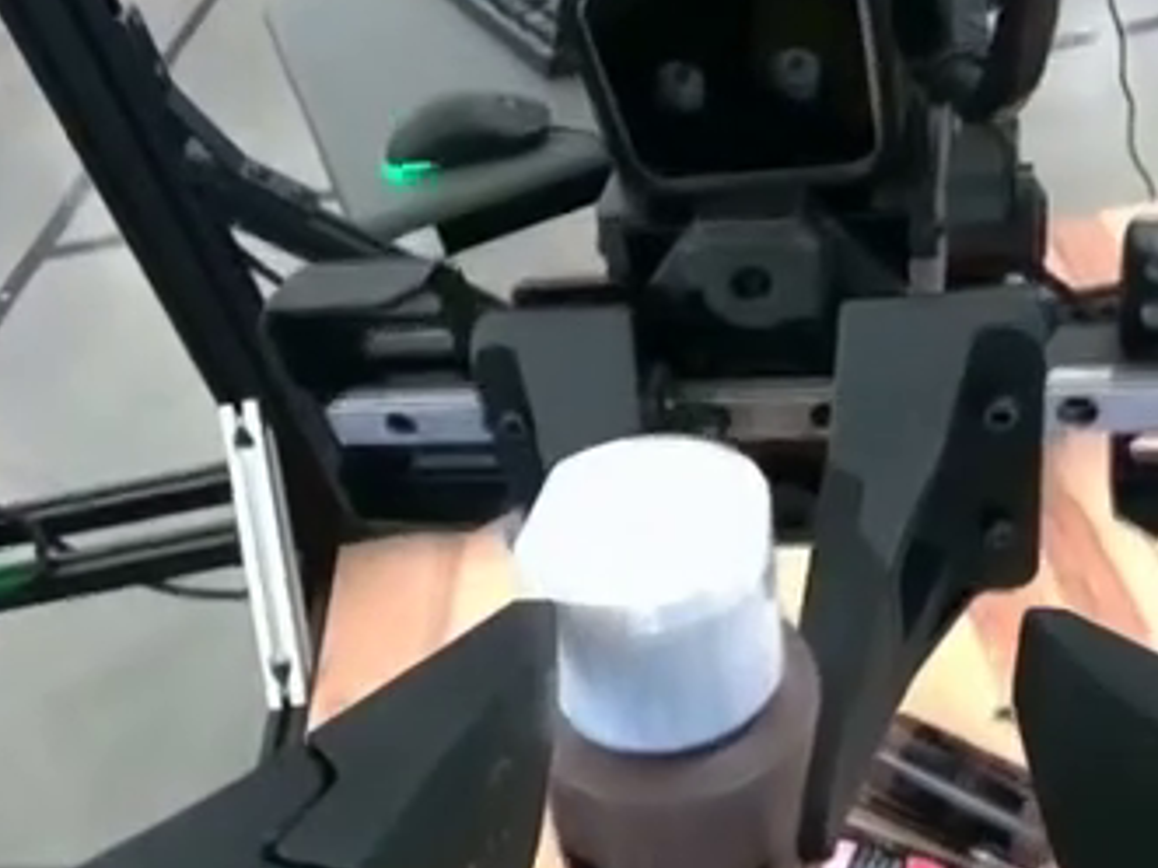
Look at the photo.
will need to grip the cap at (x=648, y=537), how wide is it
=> Approximately 2.1 centimetres.
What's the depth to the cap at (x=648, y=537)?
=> Approximately 11.0 centimetres.
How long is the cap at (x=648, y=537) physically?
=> Approximately 3.2 centimetres.
